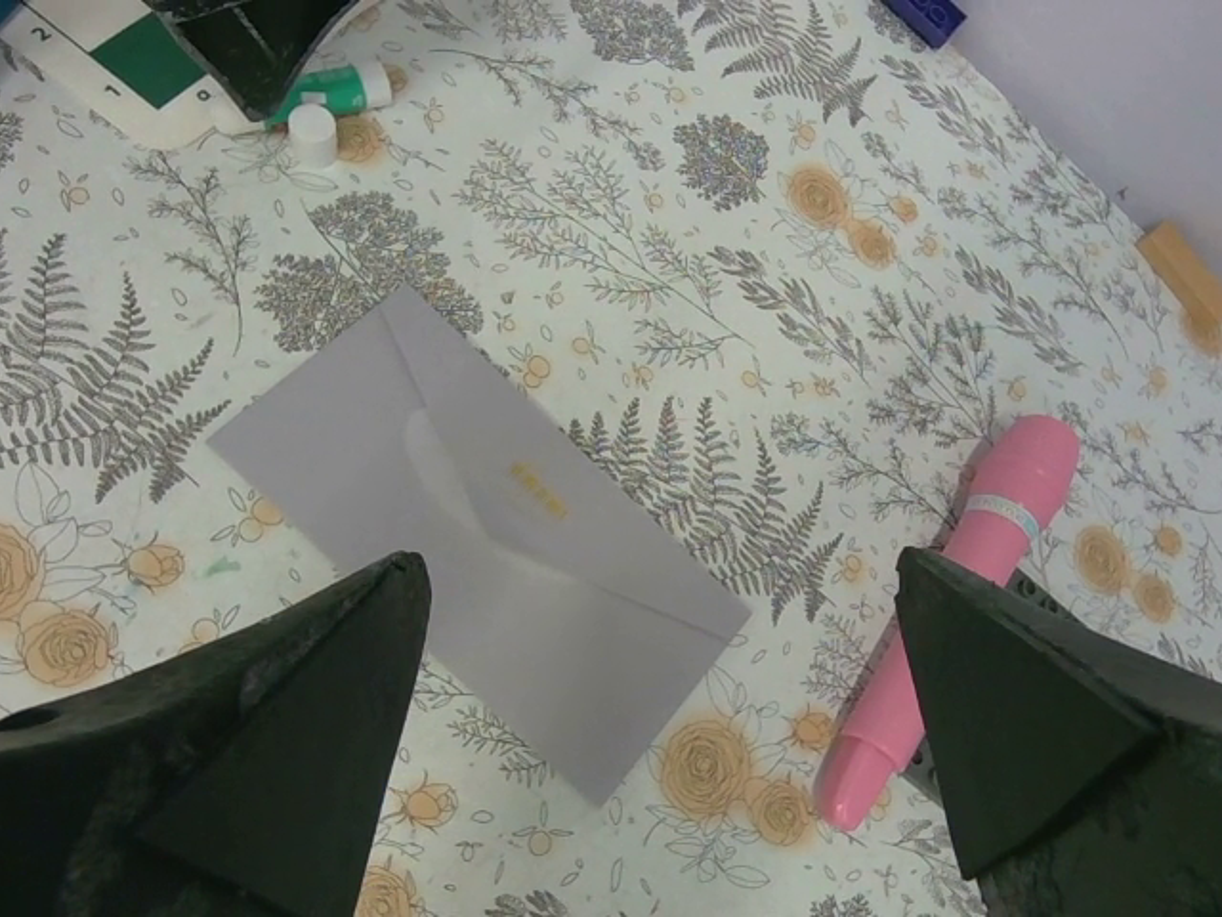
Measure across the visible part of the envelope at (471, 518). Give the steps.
Actual span ≈ 22.0 cm
Edges: (305, 362), (675, 711)
Apparent span = √((675 − 305)² + (711 − 362)²) = 509 px
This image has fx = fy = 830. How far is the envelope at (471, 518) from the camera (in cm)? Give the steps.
Distance = focal length × actual span / apparent span = 830 × 22.0 / 509 = 35.9 cm
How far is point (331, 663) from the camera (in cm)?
10.8
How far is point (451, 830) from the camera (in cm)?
32.3
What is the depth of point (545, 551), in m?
0.36
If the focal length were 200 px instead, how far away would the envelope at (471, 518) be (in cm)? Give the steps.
Distance = focal length × actual span / apparent span = 200 × 22.0 / 509 = 8.6 cm
